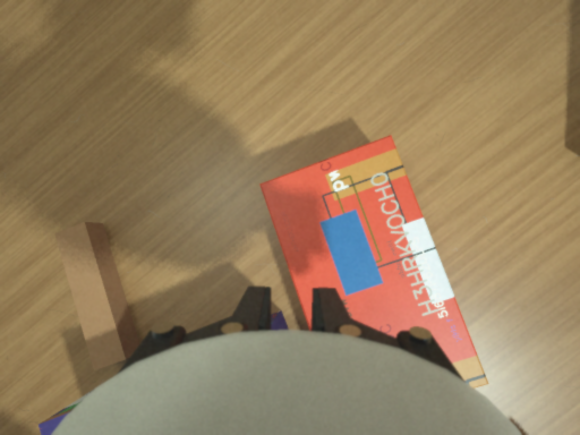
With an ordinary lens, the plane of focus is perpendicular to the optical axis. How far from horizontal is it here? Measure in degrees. 8
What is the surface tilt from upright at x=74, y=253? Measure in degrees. 90
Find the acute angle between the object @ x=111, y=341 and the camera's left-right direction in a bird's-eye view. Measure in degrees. 70
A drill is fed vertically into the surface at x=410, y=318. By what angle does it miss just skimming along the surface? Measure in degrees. 90
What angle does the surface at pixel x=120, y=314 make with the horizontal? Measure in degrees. 90
